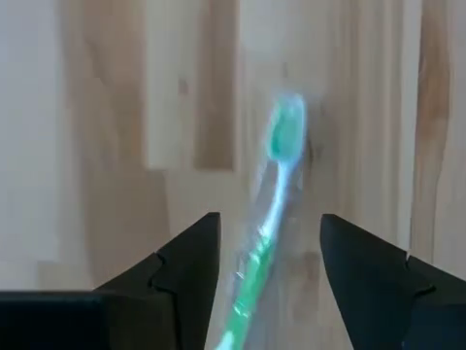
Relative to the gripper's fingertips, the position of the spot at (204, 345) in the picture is lower.
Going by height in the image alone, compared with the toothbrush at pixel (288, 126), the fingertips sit lower.
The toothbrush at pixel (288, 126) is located 6.1 cm from the end effector's fingertips.
